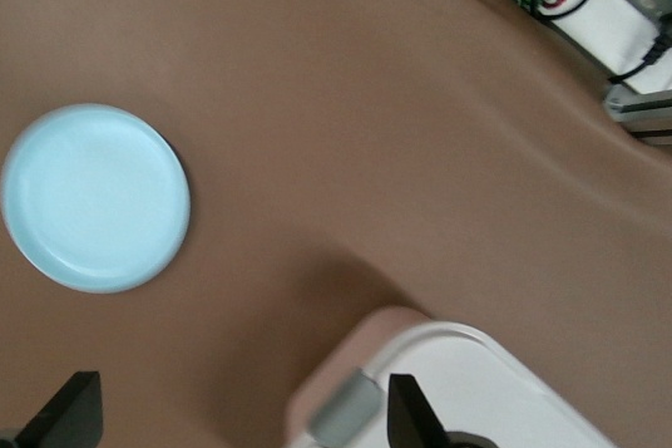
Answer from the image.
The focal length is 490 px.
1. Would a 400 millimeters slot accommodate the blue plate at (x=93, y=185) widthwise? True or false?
True
